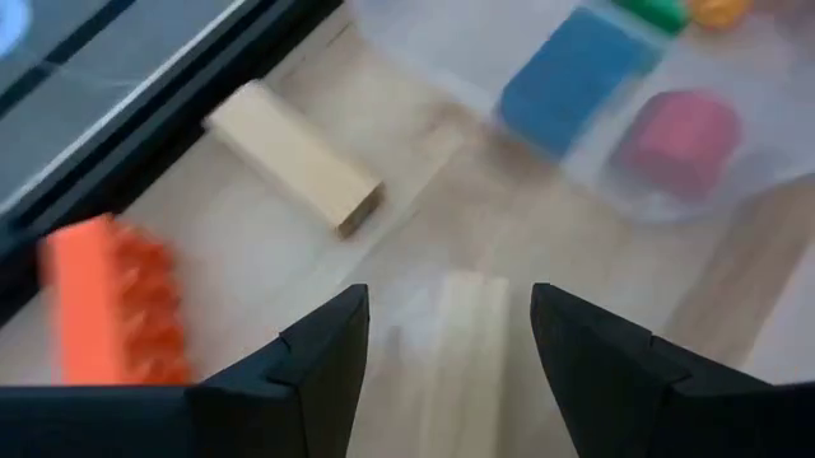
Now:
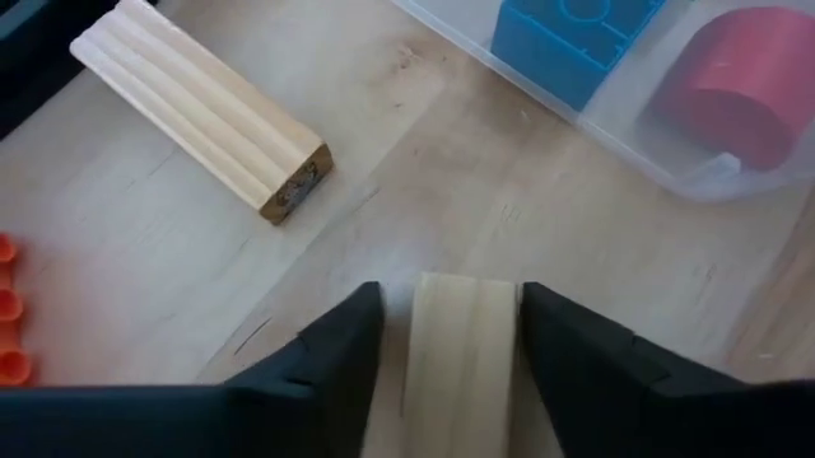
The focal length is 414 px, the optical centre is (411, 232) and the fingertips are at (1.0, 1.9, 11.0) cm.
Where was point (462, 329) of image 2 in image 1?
[470, 319]
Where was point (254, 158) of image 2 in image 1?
[334, 190]
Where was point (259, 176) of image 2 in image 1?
[338, 203]
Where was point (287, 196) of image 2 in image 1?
[354, 218]
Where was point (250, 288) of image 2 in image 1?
[325, 282]
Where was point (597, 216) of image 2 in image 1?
[575, 234]
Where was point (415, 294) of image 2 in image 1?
[442, 290]
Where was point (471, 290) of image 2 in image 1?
[479, 287]
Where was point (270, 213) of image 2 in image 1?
[343, 229]
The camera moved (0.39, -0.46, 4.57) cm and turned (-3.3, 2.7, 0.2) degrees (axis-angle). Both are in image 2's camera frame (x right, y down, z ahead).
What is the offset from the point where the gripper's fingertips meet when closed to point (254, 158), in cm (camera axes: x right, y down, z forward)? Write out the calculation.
Same point in image 1: (334, 190)
Lens distortion: small
With the camera's turn undone = (334, 190) rotated by (3.3, -2.7, -0.2) degrees = (313, 166)
Parallax in x = 313 - 254 = 59 px
Pixels from centre = 313 - 411 = -98 px
Depth = (focal length · move right - pixels from centre · move ahead) / parallax = (414 · 0.39 - (-98) · 4.57) / 59 = (161.46 - (-447.86)) / 59 = 609.32 / 59 = 10.3 cm
Right of the camera = (x - centre x) · depth / focal length = (254 - 411) · 10.3 / 414 = -3.9 cm
Down from the camera = (y - centre y) · depth / focal length = (158 - 232) · 10.3 / 414 = -1.8 cm
Offset = (right, down, depth) - fingertips = (-3.9, -1.8, 10.3) - (1.0, 1.9, 11.0) = (-4.9, -3.7, -0.7) cm
Between the fingers? no
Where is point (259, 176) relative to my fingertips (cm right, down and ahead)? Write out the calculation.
Same point in image 1: (338, 203)
Lens distortion: small
With the camera's turn undone = (338, 203) rotated by (3.3, -2.7, -0.2) degrees = (317, 179)
Parallax in x = 317 - 259 = 58 px
Pixels from centre = 317 - 411 = -94 px
Depth = (focal length · move right - pixels from centre · move ahead) / parallax = (414 · 0.39 - (-94) · 4.57) / 58 = (161.46 - (-429.58)) / 58 = 591.04 / 58 = 10.2 cm
Right of the camera = (x - centre x) · depth / focal length = (259 - 411) · 10.2 / 414 = -3.7 cm
Down from the camera = (y - centre y) · depth / focal length = (176 - 232) · 10.2 / 414 = -1.4 cm
Offset = (right, down, depth) - fingertips = (-3.7, -1.4, 10.2) - (1.0, 1.9, 11.0) = (-4.7, -3.3, -0.8) cm
Between the fingers? no
